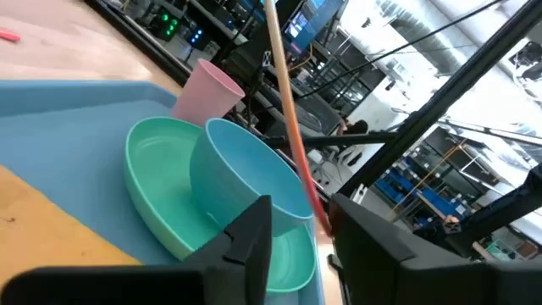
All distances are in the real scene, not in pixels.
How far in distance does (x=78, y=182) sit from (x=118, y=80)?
0.19m

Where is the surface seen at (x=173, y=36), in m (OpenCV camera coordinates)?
(-1.802, -2.154, 4.909)

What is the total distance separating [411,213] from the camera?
460.7cm

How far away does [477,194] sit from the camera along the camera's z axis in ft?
14.02

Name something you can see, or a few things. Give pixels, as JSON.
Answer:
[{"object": "orange shaft", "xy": [291, 135]}]

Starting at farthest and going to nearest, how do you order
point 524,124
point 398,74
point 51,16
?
point 398,74, point 524,124, point 51,16

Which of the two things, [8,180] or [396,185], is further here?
[396,185]

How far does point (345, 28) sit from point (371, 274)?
532.8 cm

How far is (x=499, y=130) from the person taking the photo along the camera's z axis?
3.51 metres

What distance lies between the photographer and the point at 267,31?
56.5cm

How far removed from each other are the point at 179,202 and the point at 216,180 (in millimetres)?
62

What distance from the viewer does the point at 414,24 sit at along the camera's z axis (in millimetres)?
3862

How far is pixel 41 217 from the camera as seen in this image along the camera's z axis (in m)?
0.17

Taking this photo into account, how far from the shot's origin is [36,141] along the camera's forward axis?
0.731 feet

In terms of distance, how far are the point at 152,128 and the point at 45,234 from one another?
0.17m

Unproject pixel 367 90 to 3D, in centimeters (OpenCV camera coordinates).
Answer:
(162.7, -113.6, 474.9)

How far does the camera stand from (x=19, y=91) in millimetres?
225

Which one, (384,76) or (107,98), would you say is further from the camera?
(384,76)
